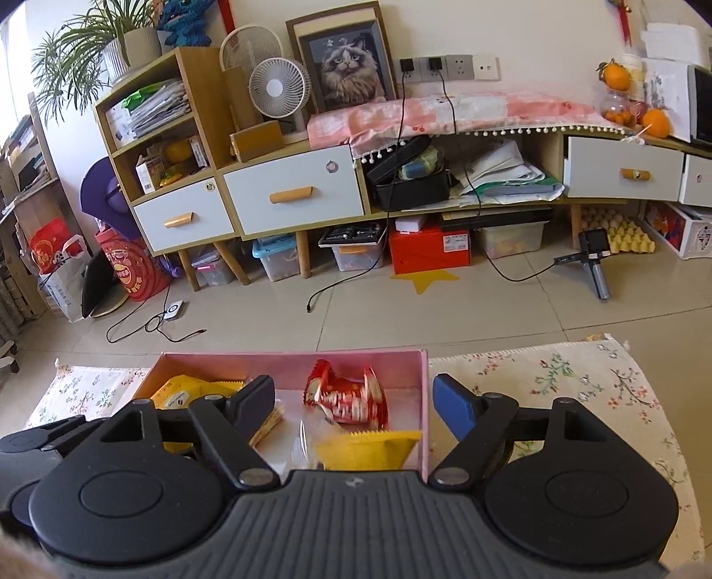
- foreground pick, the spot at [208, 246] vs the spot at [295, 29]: the spot at [295, 29]
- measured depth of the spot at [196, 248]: 1088 mm
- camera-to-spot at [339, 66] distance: 827 mm
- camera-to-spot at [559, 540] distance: 34 mm
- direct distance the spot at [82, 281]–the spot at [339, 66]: 1453 mm
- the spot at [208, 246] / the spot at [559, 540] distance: 1206 mm
